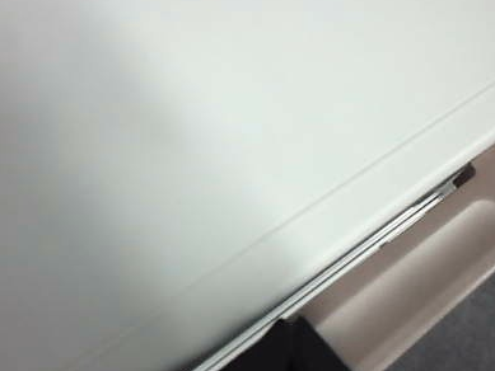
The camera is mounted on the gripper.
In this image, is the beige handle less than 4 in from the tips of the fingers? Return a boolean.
true
